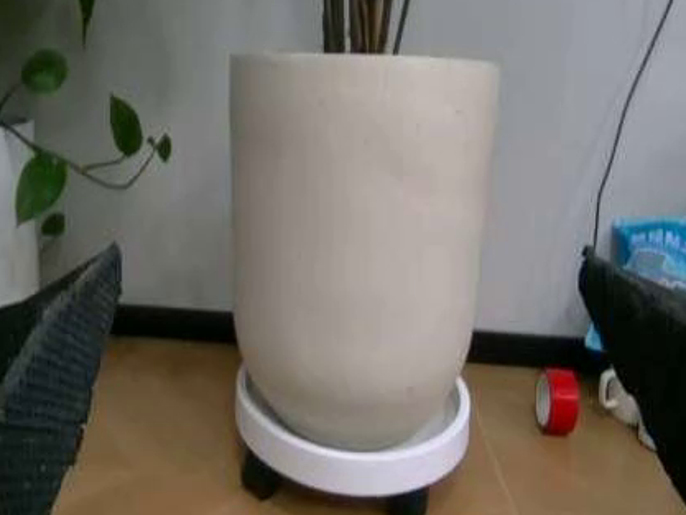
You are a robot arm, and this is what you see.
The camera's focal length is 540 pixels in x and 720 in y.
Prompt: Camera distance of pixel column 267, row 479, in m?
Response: 0.831 m

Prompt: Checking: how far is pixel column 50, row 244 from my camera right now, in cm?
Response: 122.1 cm

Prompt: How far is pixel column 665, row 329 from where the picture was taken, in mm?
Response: 92 mm

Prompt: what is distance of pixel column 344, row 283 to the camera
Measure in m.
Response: 0.699 m

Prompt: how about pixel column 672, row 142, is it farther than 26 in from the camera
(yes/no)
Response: Yes

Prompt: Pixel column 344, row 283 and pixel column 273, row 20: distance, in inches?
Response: 25.3 in

